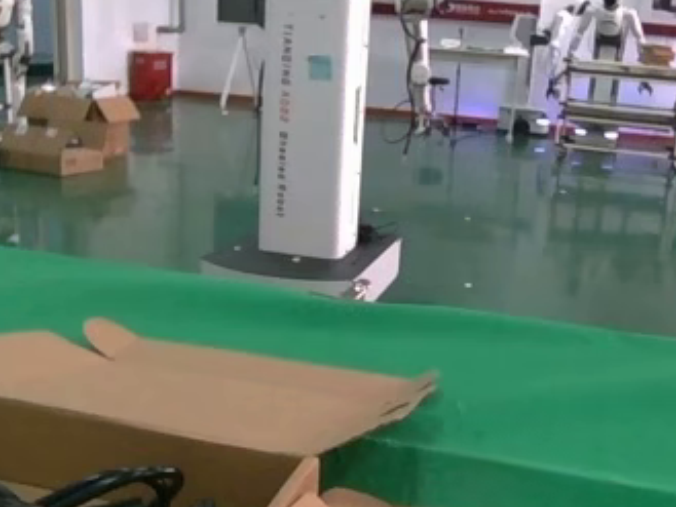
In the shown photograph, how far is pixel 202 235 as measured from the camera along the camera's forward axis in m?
3.920

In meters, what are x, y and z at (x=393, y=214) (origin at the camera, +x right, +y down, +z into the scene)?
(0.303, -0.209, 4.316)

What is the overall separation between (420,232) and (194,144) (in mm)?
2449

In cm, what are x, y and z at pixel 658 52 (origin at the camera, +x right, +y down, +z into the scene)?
(244.9, -154.8, 590.1)

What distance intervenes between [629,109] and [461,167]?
1457 millimetres

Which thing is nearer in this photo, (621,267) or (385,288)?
(385,288)

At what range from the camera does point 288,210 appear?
2675 mm

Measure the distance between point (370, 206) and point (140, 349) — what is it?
375.1 cm

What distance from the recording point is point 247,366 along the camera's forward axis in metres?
0.676

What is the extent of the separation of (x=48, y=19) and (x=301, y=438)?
21.911 feet

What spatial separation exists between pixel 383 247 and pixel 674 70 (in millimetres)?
3703

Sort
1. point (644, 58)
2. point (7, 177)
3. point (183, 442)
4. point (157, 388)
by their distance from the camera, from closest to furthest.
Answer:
1. point (183, 442)
2. point (157, 388)
3. point (7, 177)
4. point (644, 58)

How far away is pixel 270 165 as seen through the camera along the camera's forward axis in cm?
265.7

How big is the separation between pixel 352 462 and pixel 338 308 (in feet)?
0.970

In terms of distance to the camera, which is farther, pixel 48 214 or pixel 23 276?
pixel 48 214

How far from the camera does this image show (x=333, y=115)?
8.348 feet

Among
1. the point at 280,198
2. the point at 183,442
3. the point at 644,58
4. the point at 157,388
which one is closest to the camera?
the point at 183,442

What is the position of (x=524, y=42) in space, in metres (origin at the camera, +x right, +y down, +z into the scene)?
(1.486, -1.686, 6.274)

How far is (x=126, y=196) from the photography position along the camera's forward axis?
4538mm

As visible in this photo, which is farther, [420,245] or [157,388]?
[420,245]

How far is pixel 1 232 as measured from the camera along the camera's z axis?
387.4 cm

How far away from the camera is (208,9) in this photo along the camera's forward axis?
7.153m

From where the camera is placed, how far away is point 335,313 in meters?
0.791
